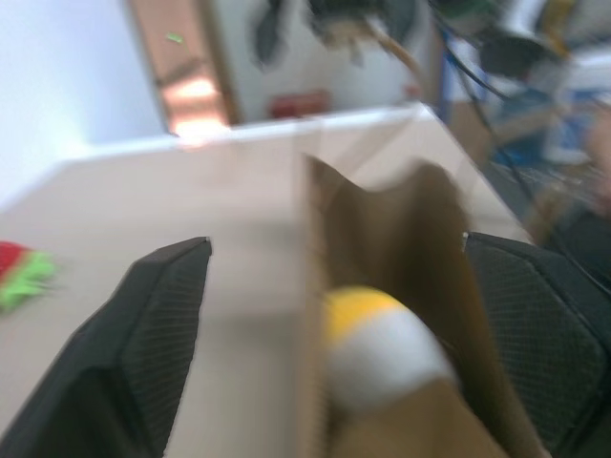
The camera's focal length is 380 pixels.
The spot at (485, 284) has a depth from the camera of 9.2 centimetres.
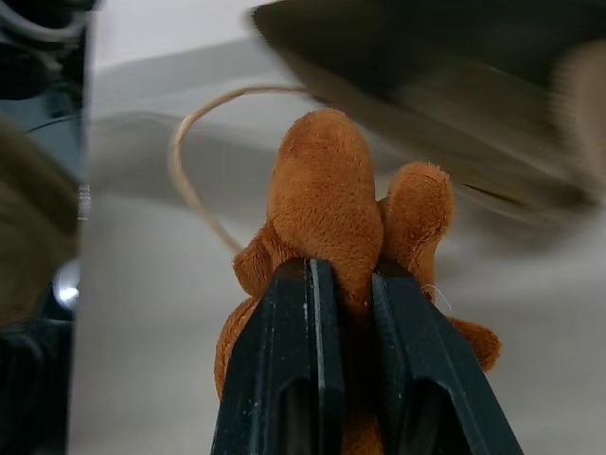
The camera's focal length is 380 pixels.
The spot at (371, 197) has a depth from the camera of 9.4 centimetres.
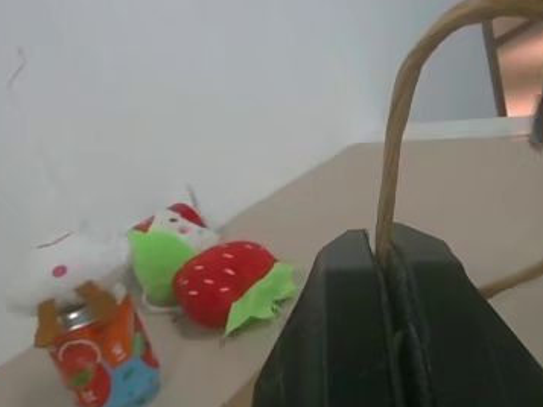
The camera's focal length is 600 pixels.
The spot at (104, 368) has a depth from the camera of 39.3 centimetres.
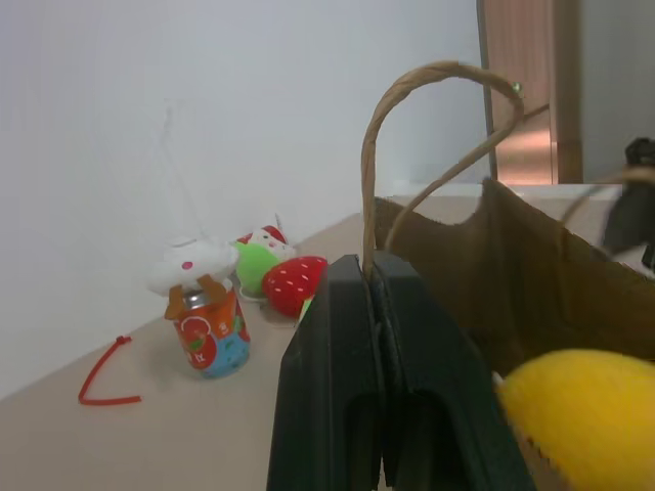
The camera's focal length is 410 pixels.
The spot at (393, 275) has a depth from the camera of 7.5 centimetres.
